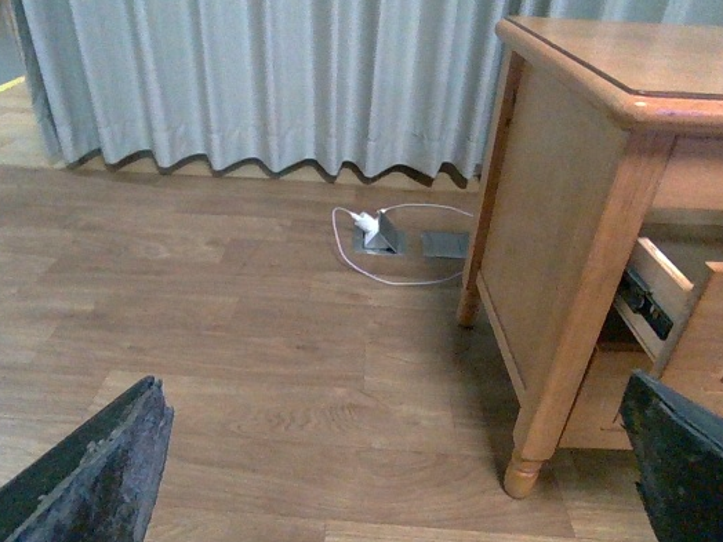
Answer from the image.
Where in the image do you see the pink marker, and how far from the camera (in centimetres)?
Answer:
I can't answer that: there isn't a pink marker in the photo.
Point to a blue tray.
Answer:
No blue tray in view, so I can't say.
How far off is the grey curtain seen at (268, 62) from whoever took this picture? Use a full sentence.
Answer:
The z-distance from the camera to the grey curtain seen at (268, 62) is 145 cm.
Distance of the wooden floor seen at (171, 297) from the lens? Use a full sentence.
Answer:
From the viewpoint of this photo, the wooden floor seen at (171, 297) is 109 cm away.
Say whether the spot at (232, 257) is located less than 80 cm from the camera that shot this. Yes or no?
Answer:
No
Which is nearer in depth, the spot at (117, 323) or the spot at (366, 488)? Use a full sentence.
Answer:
Comparing the spot at (117, 323) with the spot at (366, 488), the nearer to the camera is the spot at (366, 488).
